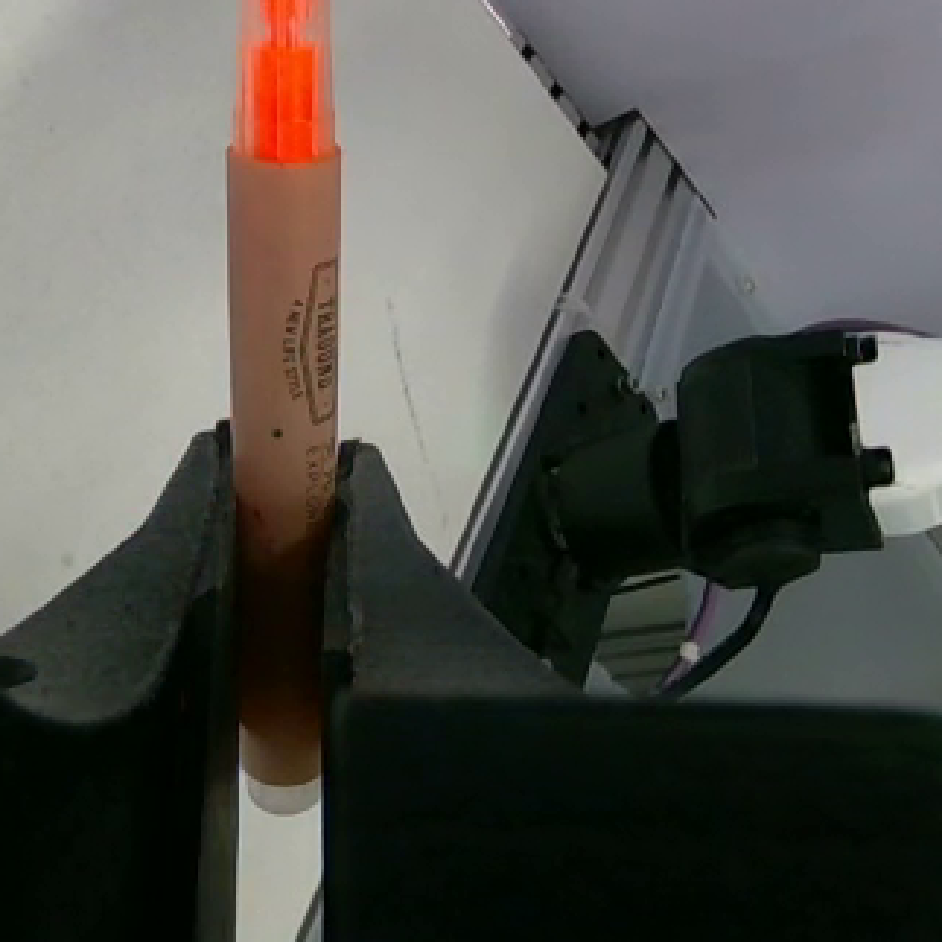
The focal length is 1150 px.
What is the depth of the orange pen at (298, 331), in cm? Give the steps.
True span ≈ 1.0 cm
Endpoints: (231, 331), (336, 331)
Span in the image = 336 - 231 = 105 px
Distance = focal length × true span / span in the image = 1150 × 1.0 / 105 = 11.0 cm
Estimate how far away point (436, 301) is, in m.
0.516
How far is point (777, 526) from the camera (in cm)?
41.5
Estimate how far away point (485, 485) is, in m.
0.502
